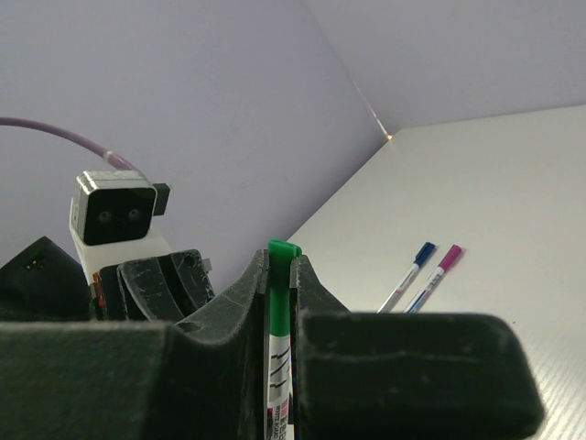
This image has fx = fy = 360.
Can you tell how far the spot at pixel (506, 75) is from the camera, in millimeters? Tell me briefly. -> The estimated depth of the spot at pixel (506, 75) from the camera is 604 mm.
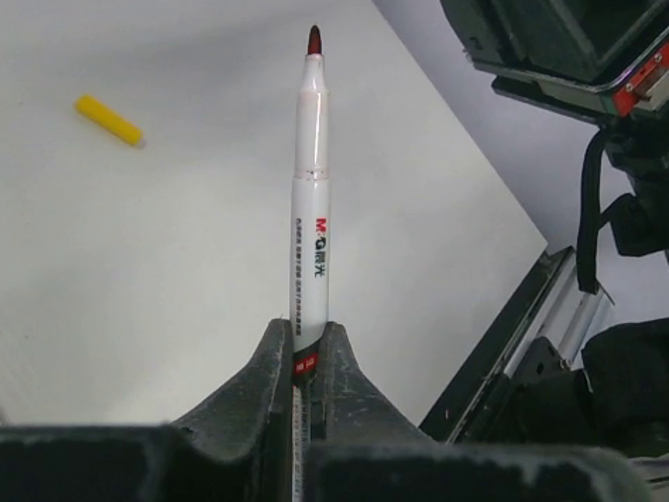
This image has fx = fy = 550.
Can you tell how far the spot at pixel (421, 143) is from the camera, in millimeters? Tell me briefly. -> The estimated depth of the spot at pixel (421, 143) from the camera is 591 mm.
